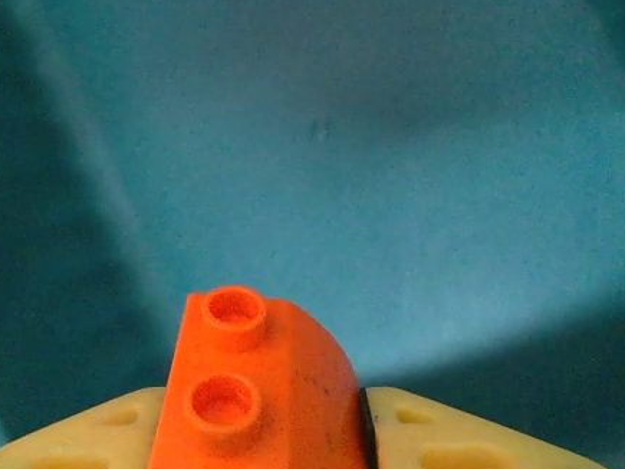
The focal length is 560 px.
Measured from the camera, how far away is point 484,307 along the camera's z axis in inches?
5.83

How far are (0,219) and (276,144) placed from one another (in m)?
0.073

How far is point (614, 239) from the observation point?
0.138 m

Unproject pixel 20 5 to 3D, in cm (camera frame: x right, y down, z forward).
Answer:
(-8.6, -6.8, 15.5)

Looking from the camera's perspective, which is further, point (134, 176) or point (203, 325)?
point (134, 176)

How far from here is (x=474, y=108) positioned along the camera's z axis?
139 mm

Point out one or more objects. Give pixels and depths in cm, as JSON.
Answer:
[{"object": "orange brick", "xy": [256, 410], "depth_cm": 6.6}]

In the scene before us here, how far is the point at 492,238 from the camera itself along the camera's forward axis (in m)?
0.144

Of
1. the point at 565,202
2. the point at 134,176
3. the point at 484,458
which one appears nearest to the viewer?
the point at 484,458

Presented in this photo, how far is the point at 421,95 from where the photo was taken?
14.1 cm

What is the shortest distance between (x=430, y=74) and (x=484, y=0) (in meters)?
0.021

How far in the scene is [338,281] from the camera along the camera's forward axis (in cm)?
15.5

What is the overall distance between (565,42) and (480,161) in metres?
0.033

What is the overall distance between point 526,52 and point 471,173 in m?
0.031

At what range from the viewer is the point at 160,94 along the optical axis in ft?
0.508

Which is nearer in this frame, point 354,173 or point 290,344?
point 290,344

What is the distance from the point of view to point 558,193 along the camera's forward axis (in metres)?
0.139

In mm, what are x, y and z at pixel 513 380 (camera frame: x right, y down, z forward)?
(51, 37, 150)
